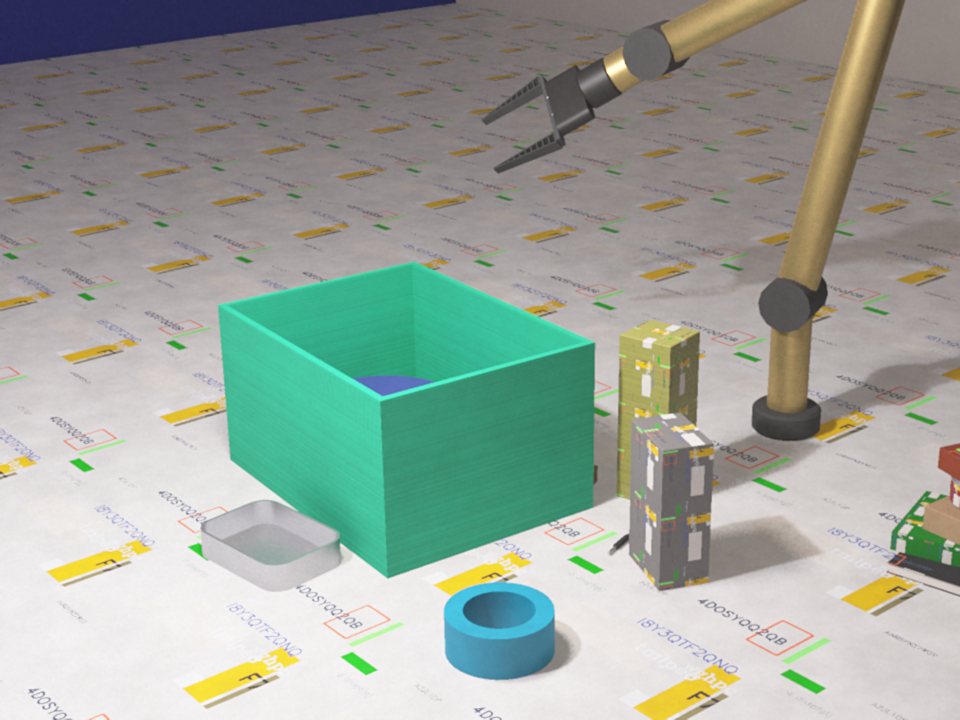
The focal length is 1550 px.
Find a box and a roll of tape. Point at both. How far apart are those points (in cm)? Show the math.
Box: at (670, 500), depth ≈ 169.1 cm
Roll of tape: at (499, 645), depth ≈ 155.4 cm
Offset in the image plane ≈ 23.1 cm
Depth offset = 169.1 - 155.4 = 13.7 cm
Straight-line distance = √(offset in the image plane² + depth offset²) = √(23.1² + 13.7²) = 26.9 cm
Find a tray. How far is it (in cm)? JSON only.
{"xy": [271, 545], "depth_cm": 183.9}
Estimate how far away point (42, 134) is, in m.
3.911
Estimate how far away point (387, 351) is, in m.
2.159
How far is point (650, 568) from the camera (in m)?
1.746
